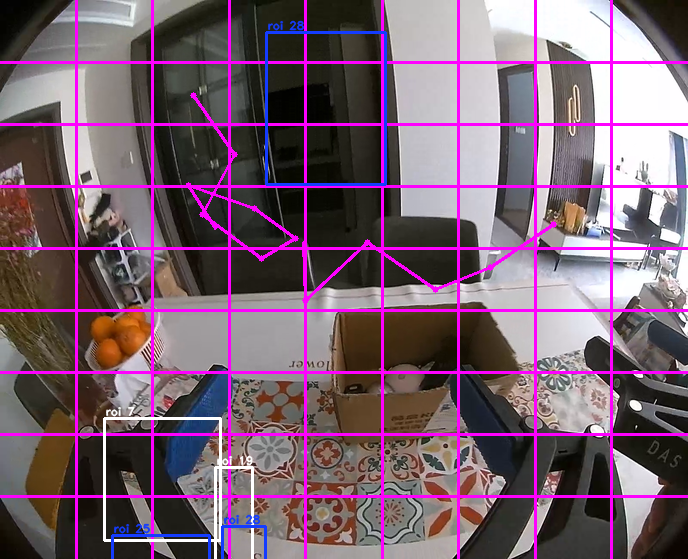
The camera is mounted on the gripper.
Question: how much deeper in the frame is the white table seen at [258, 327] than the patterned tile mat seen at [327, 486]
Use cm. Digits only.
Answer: 30.8

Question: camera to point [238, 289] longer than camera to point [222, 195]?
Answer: no

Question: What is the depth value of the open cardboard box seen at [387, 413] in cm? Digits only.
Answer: 29.8

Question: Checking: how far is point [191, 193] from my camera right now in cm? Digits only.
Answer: 147.5

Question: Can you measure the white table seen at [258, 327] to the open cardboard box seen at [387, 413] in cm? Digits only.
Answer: 41.3

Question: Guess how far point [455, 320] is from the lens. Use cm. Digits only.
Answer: 39.8

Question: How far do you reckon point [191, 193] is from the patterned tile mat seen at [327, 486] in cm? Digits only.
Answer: 179.1

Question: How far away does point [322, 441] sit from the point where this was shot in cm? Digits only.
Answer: 37.2

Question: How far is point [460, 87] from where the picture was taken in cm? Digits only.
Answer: 96.9

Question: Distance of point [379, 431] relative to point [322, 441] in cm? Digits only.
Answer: 10.1

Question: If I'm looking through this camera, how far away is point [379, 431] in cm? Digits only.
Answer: 33.2

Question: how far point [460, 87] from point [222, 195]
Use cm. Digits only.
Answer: 154.9

